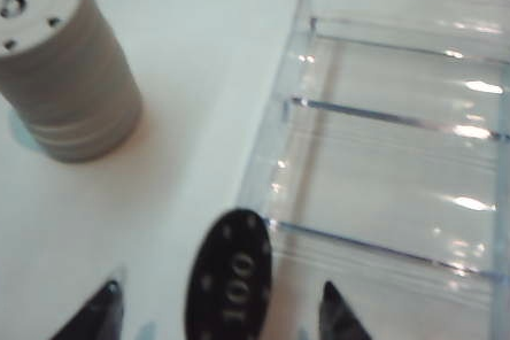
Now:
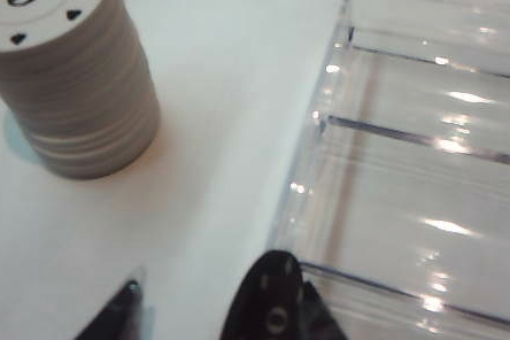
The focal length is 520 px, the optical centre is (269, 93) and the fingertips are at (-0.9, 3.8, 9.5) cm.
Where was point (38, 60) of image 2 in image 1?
[27, 61]
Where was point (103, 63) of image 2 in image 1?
[83, 62]
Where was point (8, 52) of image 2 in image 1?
[2, 56]
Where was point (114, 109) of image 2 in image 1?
[96, 101]
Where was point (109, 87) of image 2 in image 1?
[90, 82]
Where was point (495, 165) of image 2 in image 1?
[438, 134]
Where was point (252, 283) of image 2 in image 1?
[216, 234]
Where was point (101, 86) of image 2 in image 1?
[83, 82]
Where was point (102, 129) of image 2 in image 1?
[88, 118]
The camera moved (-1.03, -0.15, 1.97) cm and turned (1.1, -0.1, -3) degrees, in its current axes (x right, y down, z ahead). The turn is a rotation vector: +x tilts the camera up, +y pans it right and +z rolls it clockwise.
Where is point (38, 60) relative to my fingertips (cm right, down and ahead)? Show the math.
Same point in image 1: (27, 61)
Lens distortion: small
Without the rotation = (27, 61) rotated by (-1.1, 0.1, 3) degrees = (30, 58)
Disparity in x = 30 - 38 = -8 px, too small to triangulate
Depth by eye ~ 11.2 cm
Right of the camera = (x - centre x) * depth / focal length = (38 - 269) * 11.2 / 520 = -5.0 cm
Down from the camera = (y - centre y) * depth / focal length = (60 - 93) * 11.2 / 520 = -0.7 cm
From the fingertips = (right, down, depth) - fingertips = (-5.0, -0.7, 11.2) - (-0.9, 3.8, 9.5) = (-4.1, -4.5, 1.7) cm
Between the fingers? no
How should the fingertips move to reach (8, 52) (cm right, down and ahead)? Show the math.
Same point in image 1: (2, 56)
Lens distortion: small
Without the rotation = (2, 56) rotated by (-1.1, 0.1, 3) degrees = (6, 52)
Disparity in x = 6 - 8 = -2 px, too small to triangulate
Depth by eye ~ 10.8 cm
Right of the camera = (x - centre x) * depth / focal length = (8 - 269) * 10.8 / 520 = -5.4 cm
Down from the camera = (y - centre y) * depth / focal length = (52 - 93) * 10.8 / 520 = -0.9 cm
From the fingertips = (right, down, depth) - fingertips = (-5.4, -0.9, 10.8) - (-0.9, 3.8, 9.5) = (-4.5, -4.7, 1.3) cm
Between the fingers? no
